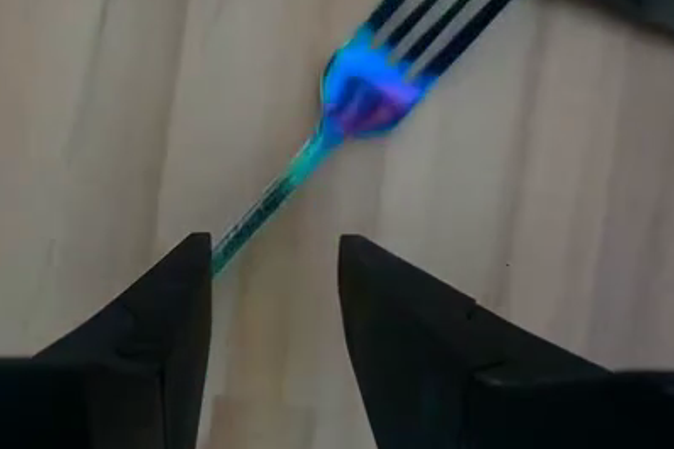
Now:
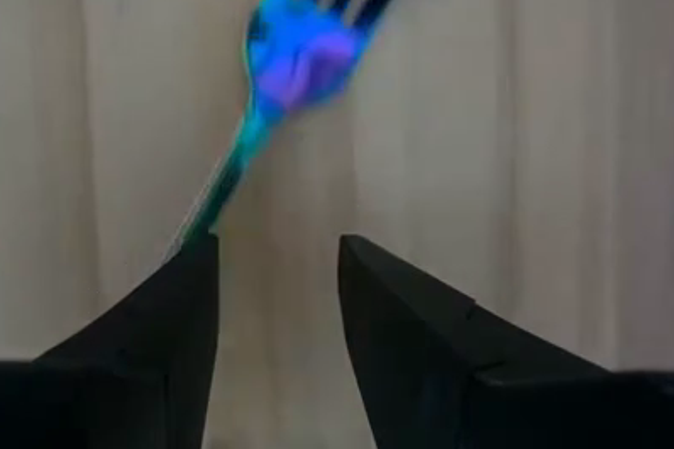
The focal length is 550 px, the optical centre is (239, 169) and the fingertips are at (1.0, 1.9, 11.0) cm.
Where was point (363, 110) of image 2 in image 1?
[396, 154]
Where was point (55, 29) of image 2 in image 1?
[158, 33]
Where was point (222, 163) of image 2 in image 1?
[278, 180]
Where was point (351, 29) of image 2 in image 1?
[417, 77]
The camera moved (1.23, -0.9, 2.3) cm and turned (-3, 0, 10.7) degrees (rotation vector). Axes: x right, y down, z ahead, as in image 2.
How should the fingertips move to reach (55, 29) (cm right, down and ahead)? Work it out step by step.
In image 1: (158, 33)
Lens distortion: small
Corrected for the turn = (158, 33) rotated by (3, 0, -10.7) degrees = (130, 20)
Disparity in x = 130 - 55 = 75 px
Pixels from centre = 130 - 239 = -109 px
Depth = (focal length · move right - pixels from centre · move ahead) / disparity = (550 · 1.23 - (-109) · 2.3) / 75 = (676.5 - (-250.7)) / 75 = 927.2 / 75 = 12.4 cm
Right of the camera = (x - centre x) · depth / focal length = (55 - 239) · 12.4 / 550 = -4.1 cm
Down from the camera = (y - centre y) · depth / focal length = (29 - 169) · 12.4 / 550 = -3.2 cm
Offset = (right, down, depth) - fingertips = (-4.1, -3.2, 12.4) - (1.0, 1.9, 11.0) = (-5.1, -5.1, 1.4) cm
Would the fingertips close on that exact spot? no
